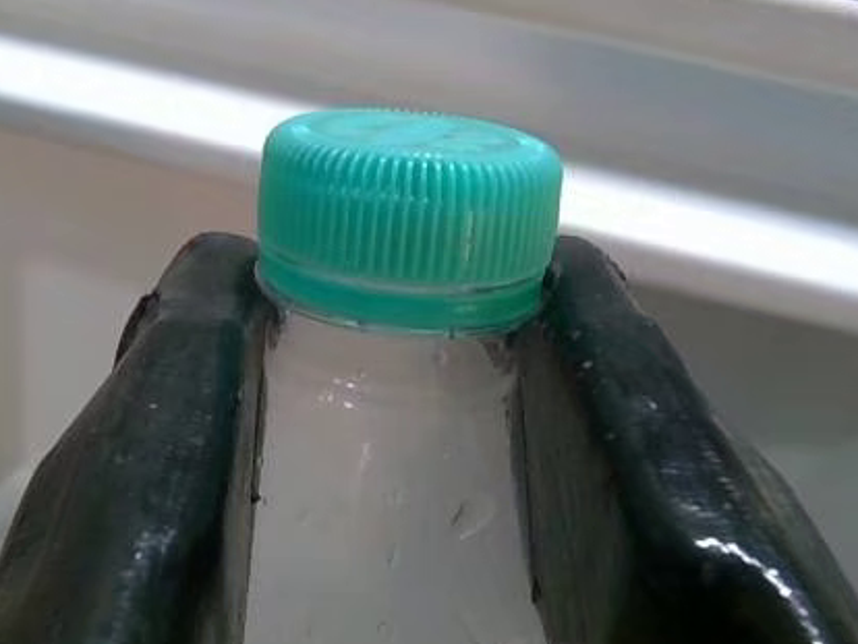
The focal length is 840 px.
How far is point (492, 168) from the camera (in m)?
0.075
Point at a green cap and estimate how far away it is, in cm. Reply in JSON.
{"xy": [409, 222], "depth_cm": 7.4}
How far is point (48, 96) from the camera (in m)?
0.177
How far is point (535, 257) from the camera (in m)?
0.080
